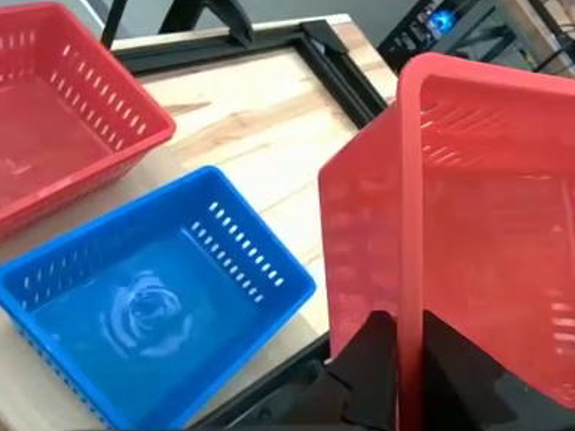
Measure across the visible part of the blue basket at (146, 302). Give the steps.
Physical span ≈ 15.4 cm
Edge pixels: (58, 374), (249, 207)
Apparent span = √((249 - 58)² + (374 - 207)²) = 254 px
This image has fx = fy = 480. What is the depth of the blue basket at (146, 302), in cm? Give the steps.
Depth = focal length · physical span / apparent span = 480 · 15.4 / 254 = 29.1 cm
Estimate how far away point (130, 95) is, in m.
0.324
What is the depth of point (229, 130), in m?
0.507
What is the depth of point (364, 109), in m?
0.669
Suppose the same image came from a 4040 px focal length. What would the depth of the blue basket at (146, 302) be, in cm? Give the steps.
Depth = focal length · physical span / apparent span = 4040 · 15.4 / 254 = 244.9 cm
